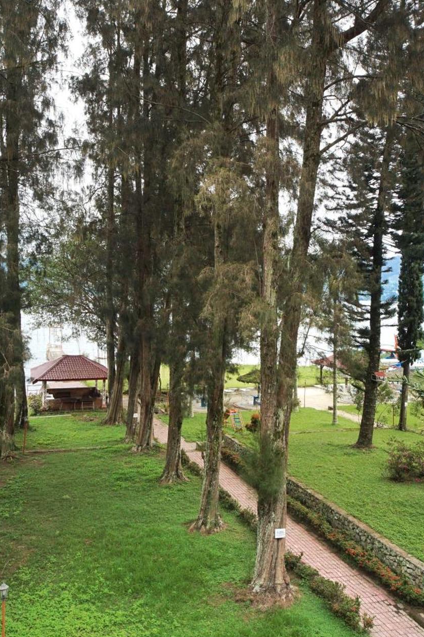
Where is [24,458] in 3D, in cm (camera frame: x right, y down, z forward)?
(-565, 418, 1701)

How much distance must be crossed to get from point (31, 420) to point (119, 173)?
1170 centimetres

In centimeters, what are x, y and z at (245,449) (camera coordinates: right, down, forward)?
(97, 384, 1723)

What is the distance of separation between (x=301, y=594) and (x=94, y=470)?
26.1ft

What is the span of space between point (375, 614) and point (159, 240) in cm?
964

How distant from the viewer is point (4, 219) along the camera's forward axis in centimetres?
1227

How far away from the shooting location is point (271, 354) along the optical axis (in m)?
8.80

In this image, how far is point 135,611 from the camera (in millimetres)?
8184

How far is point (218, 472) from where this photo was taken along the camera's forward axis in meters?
11.3

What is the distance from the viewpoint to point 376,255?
17646mm

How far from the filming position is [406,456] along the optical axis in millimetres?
14988

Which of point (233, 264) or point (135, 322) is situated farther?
point (135, 322)

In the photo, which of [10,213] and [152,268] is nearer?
[10,213]

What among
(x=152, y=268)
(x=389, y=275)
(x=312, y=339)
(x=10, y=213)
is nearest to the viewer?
(x=312, y=339)

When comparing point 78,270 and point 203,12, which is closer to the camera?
point 203,12

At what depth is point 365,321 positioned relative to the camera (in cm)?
1813

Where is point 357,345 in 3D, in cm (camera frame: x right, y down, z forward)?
(449, 80, 1809)

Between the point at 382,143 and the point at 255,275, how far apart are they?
944 cm

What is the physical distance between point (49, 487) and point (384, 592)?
8046mm

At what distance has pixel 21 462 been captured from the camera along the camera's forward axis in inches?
651

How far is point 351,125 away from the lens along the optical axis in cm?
976

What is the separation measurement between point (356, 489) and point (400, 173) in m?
8.32

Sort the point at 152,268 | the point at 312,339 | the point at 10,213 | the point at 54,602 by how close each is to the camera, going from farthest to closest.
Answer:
the point at 152,268, the point at 10,213, the point at 312,339, the point at 54,602
